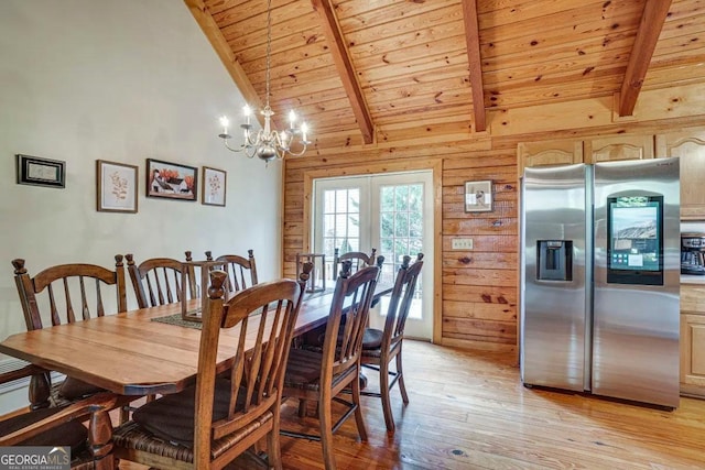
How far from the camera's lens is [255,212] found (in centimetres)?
419

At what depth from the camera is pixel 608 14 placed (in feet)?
8.66

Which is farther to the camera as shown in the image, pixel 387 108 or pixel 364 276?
pixel 387 108

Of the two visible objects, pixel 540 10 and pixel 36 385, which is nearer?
pixel 36 385

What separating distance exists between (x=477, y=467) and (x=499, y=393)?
3.11 feet

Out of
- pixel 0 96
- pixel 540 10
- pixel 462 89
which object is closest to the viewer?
pixel 0 96

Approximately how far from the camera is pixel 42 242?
2.35 metres

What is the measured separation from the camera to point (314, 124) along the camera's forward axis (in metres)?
4.23

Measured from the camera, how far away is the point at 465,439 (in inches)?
78.4

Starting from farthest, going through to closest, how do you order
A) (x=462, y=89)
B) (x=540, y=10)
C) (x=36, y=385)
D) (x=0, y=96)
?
(x=462, y=89) → (x=540, y=10) → (x=0, y=96) → (x=36, y=385)

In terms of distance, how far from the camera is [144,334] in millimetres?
1474

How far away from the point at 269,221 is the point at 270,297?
341 centimetres

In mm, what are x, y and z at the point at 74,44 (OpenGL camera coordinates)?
(-2000, 1370, -2490)

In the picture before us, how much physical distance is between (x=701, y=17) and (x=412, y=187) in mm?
2563

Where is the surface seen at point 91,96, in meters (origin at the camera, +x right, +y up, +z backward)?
(-1.95, 1.04, -2.59)

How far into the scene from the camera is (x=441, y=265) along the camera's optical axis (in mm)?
3732

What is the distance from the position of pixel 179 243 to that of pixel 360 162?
2.17 meters

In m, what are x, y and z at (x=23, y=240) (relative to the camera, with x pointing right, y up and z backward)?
(-2.14, -0.04, -2.26)

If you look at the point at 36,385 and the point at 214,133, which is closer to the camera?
the point at 36,385

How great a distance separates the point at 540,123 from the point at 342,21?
2094mm

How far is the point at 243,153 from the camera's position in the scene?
13.1ft

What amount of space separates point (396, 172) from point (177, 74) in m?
2.38

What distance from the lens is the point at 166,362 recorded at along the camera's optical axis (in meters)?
1.16
